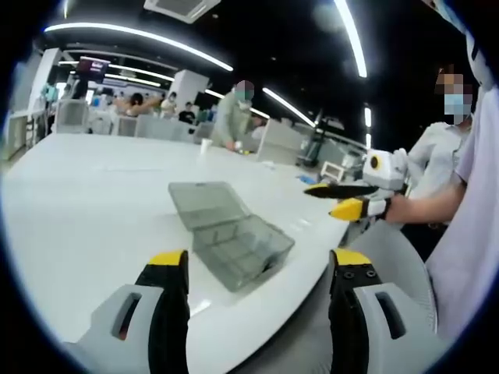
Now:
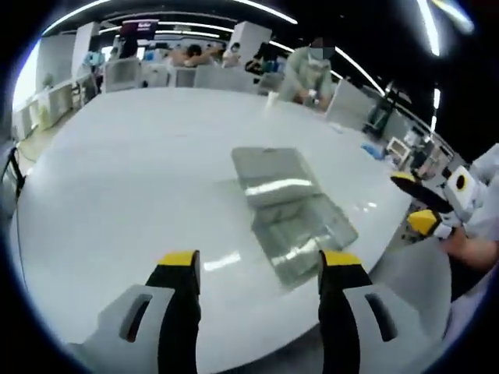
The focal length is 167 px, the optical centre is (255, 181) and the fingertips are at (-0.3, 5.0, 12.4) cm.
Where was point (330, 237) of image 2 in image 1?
[269, 249]
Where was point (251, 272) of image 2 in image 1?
[198, 286]
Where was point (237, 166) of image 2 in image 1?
[173, 197]
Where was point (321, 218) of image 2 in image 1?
[257, 235]
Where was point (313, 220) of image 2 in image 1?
[250, 237]
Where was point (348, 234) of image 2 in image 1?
[285, 243]
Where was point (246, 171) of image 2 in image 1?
[182, 202]
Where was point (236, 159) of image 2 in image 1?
[173, 191]
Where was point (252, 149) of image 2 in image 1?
[187, 183]
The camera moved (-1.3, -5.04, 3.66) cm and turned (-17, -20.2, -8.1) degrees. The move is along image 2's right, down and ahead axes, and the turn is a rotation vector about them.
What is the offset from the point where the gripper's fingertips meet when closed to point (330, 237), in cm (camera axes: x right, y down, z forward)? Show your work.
Same point in image 1: (269, 249)
Lens distortion: too large to triangulate
Depth ≈ 24.9 cm
Right of the camera ≈ 12.7 cm
Down from the camera ≈ 9.4 cm
Offset = (right, down, depth) − fingertips = (12.7, 9.4, 24.9) − (-0.3, 5.0, 12.4) = (13.0, 4.4, 12.5) cm
Between the fingers? no
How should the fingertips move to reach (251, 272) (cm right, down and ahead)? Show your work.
Same point in image 1: (198, 286)
Lens distortion: too large to triangulate
Depth ≈ 20.8 cm
Right of the camera ≈ -0.6 cm
Down from the camera ≈ 12.7 cm
Offset = (right, down, depth) − fingertips = (-0.6, 12.7, 20.8) − (-0.3, 5.0, 12.4) = (-0.3, 7.7, 8.4) cm
Between the fingers? no
